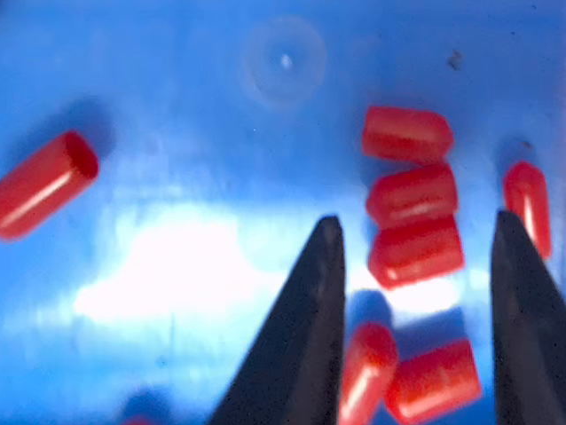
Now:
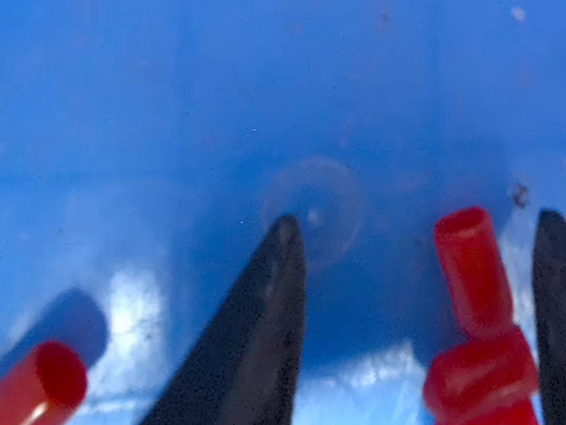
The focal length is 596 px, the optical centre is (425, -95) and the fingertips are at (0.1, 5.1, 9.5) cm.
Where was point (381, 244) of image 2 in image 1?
[341, 87]
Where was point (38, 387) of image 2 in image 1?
[65, 161]
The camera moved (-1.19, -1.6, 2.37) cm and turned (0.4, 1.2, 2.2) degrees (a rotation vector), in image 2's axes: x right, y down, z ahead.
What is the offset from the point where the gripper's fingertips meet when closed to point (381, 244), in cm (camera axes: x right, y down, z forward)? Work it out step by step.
Match in image 1: (341, 87)
Lens distortion: small
Corrected for the turn = (341, 87) rotated by (-0.4, -1.2, -2.2) degrees = (335, 95)
Shift in y = 95 - 244 = -149 px
Pixels from centre = 95 - (-95) = 190 px
Depth = (focal length * move down - pixels from centre * move ahead) / shift = (596 * (-1.6) - 190 * 2.37) / (-149) = (-953.6 - 450.3) / (-149) = -1403.9 / (-149) = 9.4 cm
Right of the camera ≈ -0.7 cm
Down from the camera ≈ 5.0 cm
Offset = (right, down, depth) - fingertips = (-0.7, 5.0, 9.4) - (0.1, 5.1, 9.5) = (-0.8, -0.1, -0.1) cm
Would the fingertips close on that exact spot? yes
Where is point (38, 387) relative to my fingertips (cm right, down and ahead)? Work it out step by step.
Match in image 1: (65, 161)
Lens distortion: small
Corrected for the turn = (65, 161) rotated by (-0.4, -1.2, -2.2) degrees = (57, 183)
Shift in y = 183 - 387 = -204 px
Pixels from centre = 183 - (-95) = 278 px
Depth = (focal length * move down - pixels from centre * move ahead) / shift = (596 * (-1.6) - 278 * 2.37) / (-204) = (-953.6 - 658.86) / (-204) = -1612.46 / (-204) = 7.9 cm
Right of the camera ≈ -5.1 cm
Down from the camera ≈ 6.0 cm
Offset = (right, down, depth) - fingertips = (-5.1, 6.0, 7.9) - (0.1, 5.1, 9.5) = (-5.2, 0.9, -1.6) cm
Would the fingertips close on that exact spot? no
